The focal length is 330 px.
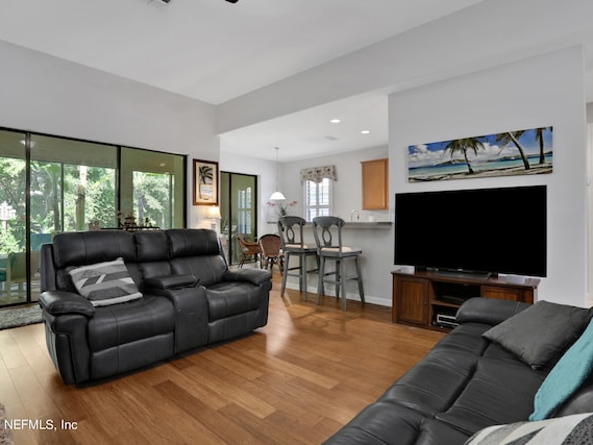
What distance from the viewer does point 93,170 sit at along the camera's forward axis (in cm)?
479

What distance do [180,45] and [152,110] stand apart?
62.9 inches

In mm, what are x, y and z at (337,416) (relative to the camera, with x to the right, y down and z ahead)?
(237, 1132, 1951)

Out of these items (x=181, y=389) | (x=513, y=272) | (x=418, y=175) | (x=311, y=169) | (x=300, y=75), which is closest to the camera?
(x=181, y=389)

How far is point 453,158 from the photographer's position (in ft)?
11.5

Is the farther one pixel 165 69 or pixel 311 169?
pixel 311 169

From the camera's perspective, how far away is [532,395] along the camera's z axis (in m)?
1.28

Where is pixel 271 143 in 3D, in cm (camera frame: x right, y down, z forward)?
(-50, -159, 669)

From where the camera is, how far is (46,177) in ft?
14.6

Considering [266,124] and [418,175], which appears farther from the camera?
[266,124]

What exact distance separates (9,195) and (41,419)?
3.42 meters

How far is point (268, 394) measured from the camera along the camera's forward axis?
2.19 metres

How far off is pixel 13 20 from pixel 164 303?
3458 mm

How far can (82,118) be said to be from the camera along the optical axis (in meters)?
4.52

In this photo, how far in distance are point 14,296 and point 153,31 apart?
12.1 feet

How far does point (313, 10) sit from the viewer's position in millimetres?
3267

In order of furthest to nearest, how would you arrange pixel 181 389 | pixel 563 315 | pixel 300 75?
pixel 300 75, pixel 181 389, pixel 563 315

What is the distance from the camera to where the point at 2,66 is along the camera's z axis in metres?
3.89

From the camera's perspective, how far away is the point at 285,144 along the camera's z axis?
6815 mm

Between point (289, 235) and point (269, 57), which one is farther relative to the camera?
point (289, 235)

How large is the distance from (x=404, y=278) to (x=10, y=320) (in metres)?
4.34

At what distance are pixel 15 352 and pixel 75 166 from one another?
269cm

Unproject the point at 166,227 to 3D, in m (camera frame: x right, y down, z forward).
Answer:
(-2.18, 0.09, 5.57)
